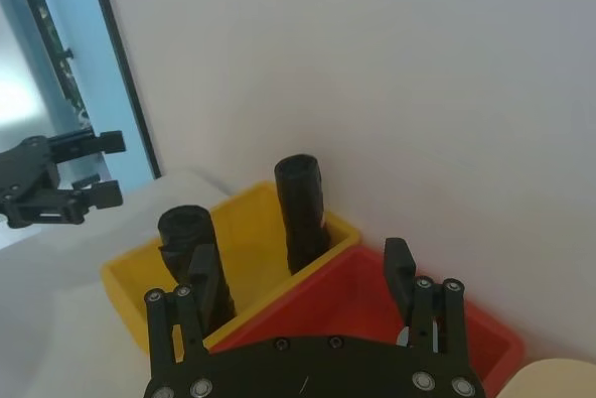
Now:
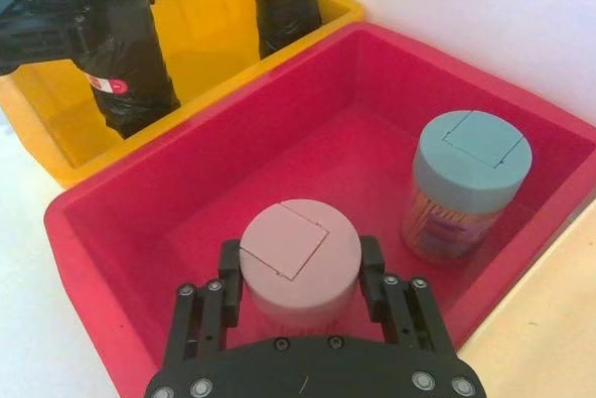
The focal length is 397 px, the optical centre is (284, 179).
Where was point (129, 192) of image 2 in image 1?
hidden
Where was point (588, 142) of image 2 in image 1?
[506, 342]
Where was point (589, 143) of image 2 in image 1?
[506, 342]
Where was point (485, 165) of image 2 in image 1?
hidden
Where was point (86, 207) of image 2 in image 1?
hidden
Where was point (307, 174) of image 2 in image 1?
hidden
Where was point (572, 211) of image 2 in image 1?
[494, 395]
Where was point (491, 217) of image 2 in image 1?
hidden
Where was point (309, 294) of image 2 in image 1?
out of view
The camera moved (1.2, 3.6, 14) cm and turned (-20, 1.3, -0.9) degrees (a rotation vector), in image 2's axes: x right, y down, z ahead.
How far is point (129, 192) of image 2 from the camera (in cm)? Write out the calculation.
Match in image 1: hidden, so can't triangulate
Estimated depth ≈ 22.5 cm
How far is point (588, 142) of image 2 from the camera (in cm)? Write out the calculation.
Match in image 1: (506, 342)
Lens distortion: small
With the camera's turn undone = (506, 342) rotated by (20, -1.3, 0.9) degrees = (477, 197)
Parallax in x = 477 − 588 = -111 px
Pixels from centre = 477 − 284 = 193 px
Depth = (focal length × move right − pixels from centre × move ahead) / parallax = (397 × 1.2 − 193 × 14) / (-111) = (476.4 − 2702) / (-111) = -2225.6 / (-111) = 20.1 cm
